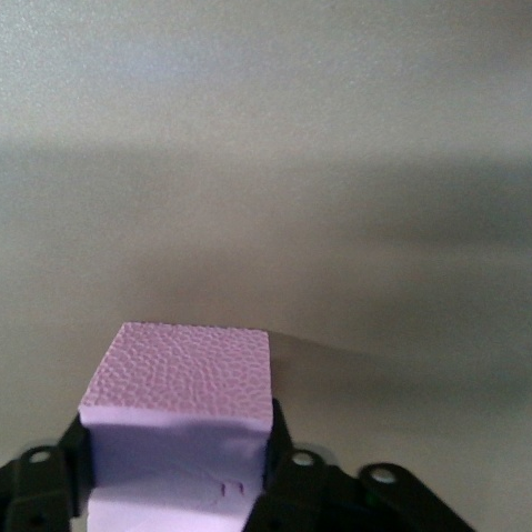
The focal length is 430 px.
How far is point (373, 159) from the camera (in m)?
0.150
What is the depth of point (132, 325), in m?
0.174
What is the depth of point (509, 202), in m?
0.151
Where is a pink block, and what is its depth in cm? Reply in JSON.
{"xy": [176, 410], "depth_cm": 12.7}
